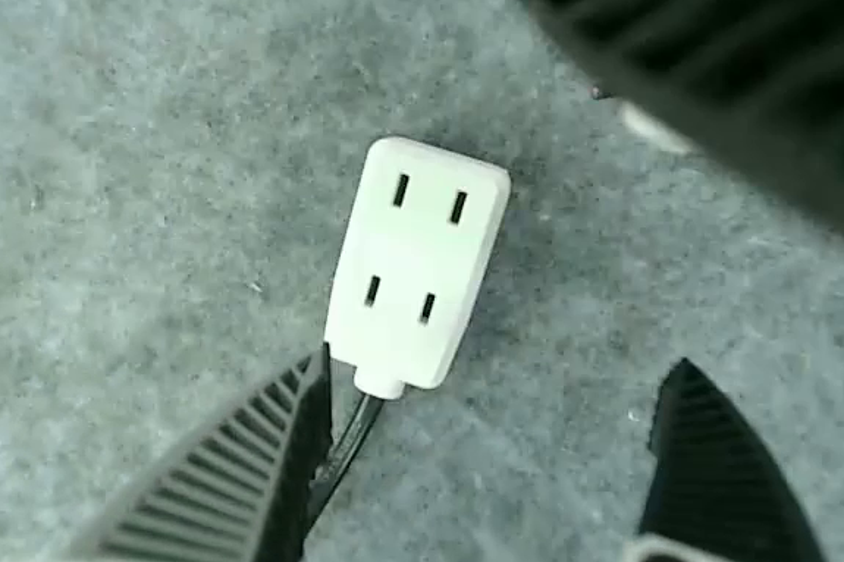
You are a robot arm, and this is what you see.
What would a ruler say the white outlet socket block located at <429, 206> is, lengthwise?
about 0.05 m

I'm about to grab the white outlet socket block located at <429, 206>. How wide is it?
about 0.03 m

